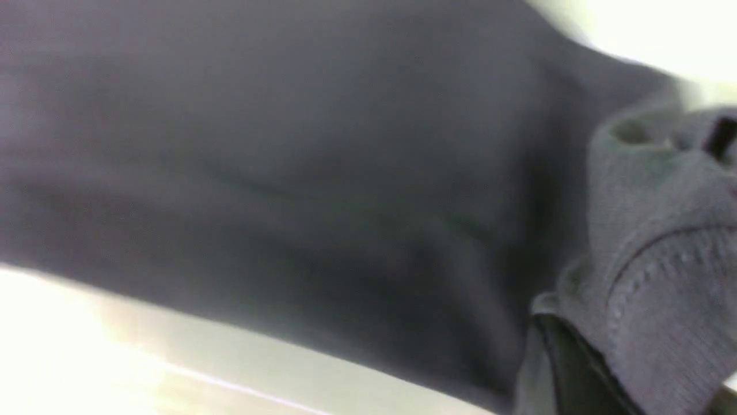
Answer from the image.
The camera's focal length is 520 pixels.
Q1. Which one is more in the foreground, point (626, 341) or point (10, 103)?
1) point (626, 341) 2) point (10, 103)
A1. 1

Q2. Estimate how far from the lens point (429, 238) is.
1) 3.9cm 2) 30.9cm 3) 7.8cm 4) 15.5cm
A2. 2

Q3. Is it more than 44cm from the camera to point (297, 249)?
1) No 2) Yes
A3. 1

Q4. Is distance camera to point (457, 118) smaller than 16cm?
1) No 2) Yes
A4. 1

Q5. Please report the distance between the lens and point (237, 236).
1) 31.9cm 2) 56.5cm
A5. 1

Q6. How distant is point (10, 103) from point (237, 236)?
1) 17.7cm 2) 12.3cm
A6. 1

